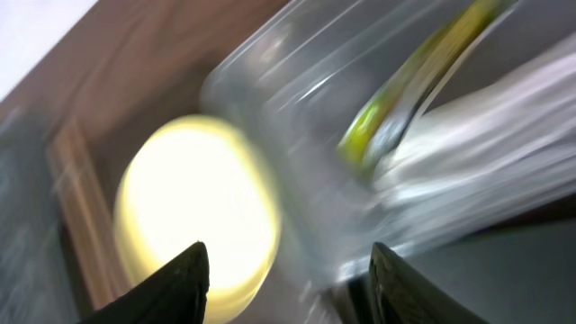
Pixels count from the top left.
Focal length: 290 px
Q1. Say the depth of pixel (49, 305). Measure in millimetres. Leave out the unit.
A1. 330

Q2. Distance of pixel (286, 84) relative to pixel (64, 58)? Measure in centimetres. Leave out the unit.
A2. 33.1

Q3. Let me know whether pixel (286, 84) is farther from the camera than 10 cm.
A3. yep

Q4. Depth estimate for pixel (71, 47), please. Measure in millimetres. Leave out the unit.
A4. 378

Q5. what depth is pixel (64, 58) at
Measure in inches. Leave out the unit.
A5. 15.2

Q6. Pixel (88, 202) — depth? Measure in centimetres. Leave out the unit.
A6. 37.0

